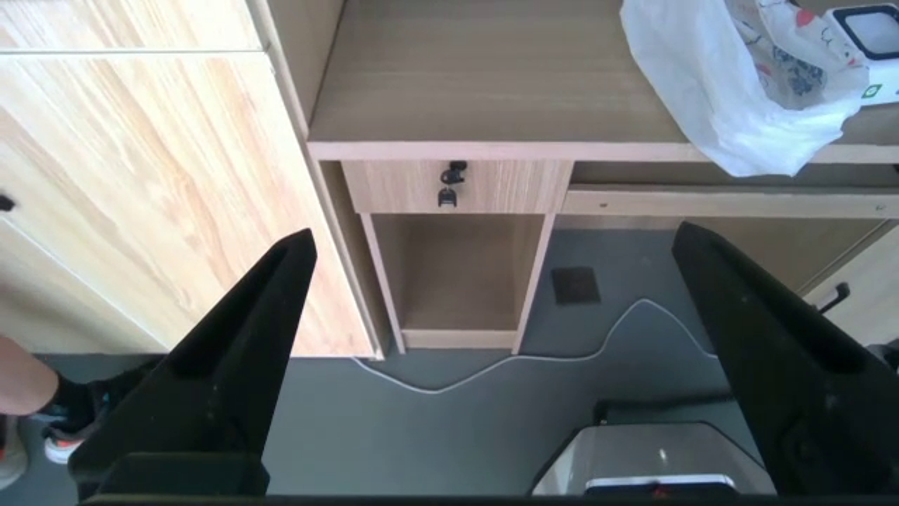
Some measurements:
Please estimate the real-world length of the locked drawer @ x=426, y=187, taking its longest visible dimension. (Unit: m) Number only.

0.297

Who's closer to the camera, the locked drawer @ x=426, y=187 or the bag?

bag

